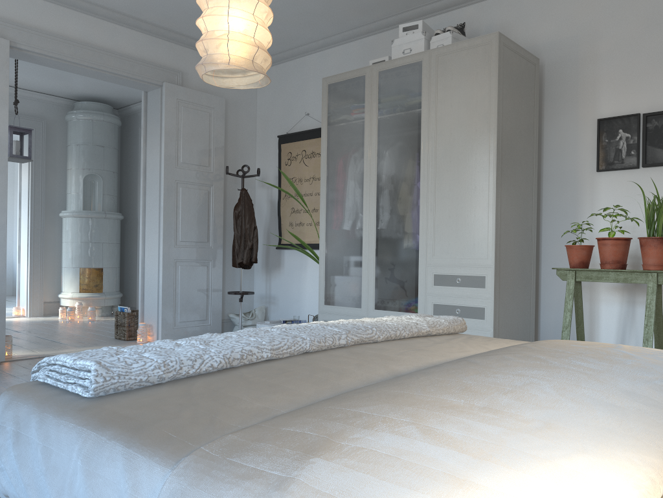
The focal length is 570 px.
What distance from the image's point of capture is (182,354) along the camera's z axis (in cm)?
128

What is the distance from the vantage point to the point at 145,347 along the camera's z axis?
135 centimetres

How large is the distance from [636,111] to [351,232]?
3.59 metres

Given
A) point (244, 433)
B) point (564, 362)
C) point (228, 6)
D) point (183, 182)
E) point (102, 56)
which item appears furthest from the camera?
point (183, 182)

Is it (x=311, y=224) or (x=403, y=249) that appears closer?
(x=311, y=224)

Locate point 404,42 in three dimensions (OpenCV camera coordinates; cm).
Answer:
(51, -152, 404)

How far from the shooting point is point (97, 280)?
7.24 m

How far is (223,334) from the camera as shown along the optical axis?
1.54 metres

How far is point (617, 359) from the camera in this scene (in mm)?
1200

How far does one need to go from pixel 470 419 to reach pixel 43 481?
75 centimetres

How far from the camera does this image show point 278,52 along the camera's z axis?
5.63 meters

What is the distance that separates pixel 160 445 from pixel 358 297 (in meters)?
5.66

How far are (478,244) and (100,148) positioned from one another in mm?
5551

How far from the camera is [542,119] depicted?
3.99 metres

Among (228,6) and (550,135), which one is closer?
(228,6)

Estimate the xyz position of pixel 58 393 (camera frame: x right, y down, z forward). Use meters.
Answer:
(-0.56, 0.27, 1.17)

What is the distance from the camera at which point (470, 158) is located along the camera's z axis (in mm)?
3542

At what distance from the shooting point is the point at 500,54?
3.44 metres

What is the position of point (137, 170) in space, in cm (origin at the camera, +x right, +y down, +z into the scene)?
(-263, -121, 778)

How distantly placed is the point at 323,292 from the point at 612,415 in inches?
139

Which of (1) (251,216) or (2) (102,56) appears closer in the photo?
(2) (102,56)

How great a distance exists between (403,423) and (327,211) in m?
6.54

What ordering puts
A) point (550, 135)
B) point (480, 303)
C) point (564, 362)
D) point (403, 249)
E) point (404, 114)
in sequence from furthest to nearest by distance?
point (404, 114)
point (403, 249)
point (550, 135)
point (480, 303)
point (564, 362)
